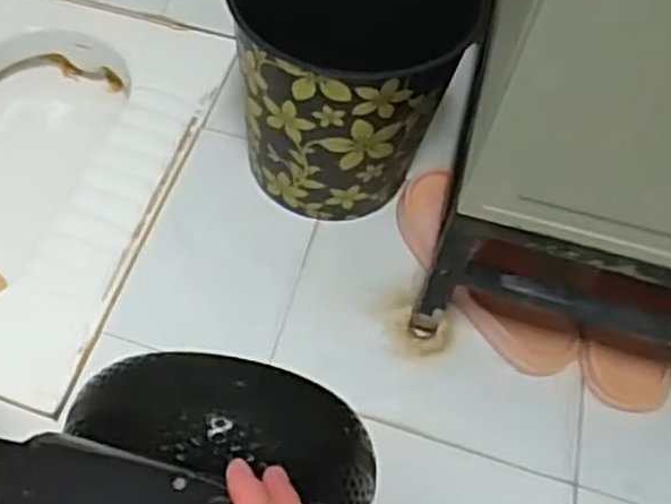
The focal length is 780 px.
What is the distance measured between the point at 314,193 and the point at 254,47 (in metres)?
0.20

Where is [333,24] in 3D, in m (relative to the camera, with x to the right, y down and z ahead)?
(-0.003, -0.242, 0.823)

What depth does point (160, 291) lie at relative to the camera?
819 mm

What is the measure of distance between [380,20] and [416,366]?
0.35 m

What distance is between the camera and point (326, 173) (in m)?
0.81

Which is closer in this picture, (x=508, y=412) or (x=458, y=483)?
(x=458, y=483)

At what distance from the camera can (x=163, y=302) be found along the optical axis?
0.81 metres

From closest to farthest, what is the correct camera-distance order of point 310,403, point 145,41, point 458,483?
point 310,403 → point 458,483 → point 145,41

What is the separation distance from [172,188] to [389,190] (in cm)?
24.5

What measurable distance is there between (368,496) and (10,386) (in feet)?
1.24

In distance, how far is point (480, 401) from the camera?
815 mm

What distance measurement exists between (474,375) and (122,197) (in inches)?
17.23

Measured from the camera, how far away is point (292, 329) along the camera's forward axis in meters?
0.82

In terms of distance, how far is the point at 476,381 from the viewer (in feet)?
2.69

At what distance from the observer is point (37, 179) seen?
1.02 meters

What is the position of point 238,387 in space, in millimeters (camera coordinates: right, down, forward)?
(-72, 98, 574)

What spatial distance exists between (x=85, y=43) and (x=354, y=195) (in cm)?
44.4

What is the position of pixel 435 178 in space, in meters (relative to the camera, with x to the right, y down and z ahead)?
(0.106, -0.083, 0.883)

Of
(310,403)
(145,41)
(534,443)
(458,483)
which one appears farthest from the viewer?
(145,41)

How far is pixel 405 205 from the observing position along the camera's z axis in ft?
2.95

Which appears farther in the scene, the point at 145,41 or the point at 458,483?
the point at 145,41

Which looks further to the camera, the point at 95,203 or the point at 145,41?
the point at 145,41

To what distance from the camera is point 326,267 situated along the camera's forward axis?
859 millimetres
